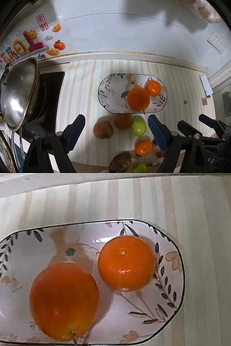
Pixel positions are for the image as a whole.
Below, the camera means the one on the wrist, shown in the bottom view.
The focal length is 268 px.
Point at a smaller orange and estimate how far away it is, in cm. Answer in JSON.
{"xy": [126, 262], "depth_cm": 28.3}
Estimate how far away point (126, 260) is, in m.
0.283
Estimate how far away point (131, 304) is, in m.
0.316
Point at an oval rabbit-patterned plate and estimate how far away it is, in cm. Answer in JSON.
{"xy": [6, 277], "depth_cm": 36.1}
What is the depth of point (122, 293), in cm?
32.3
